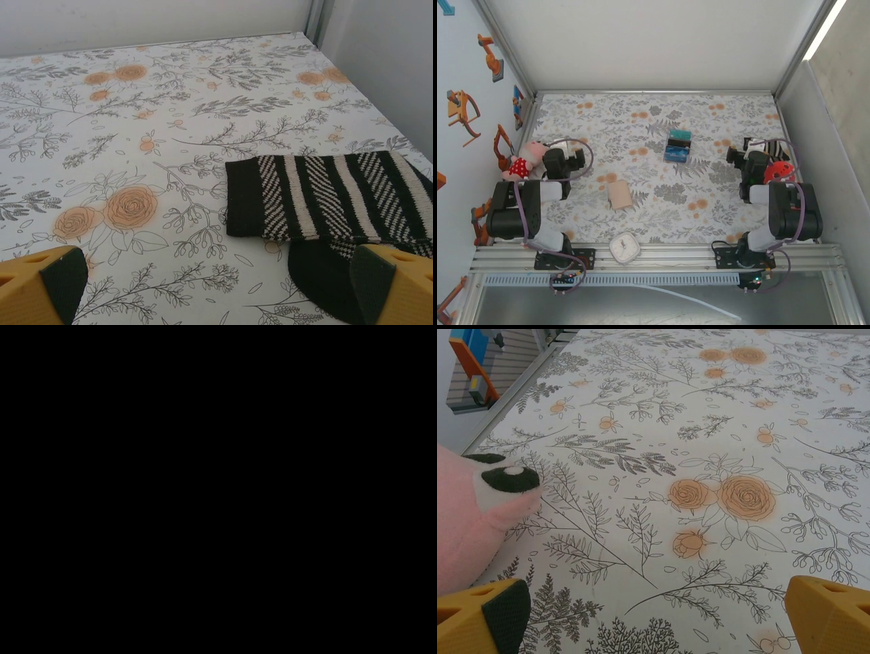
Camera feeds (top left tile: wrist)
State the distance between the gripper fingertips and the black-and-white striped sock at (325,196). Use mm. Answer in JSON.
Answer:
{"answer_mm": 133}
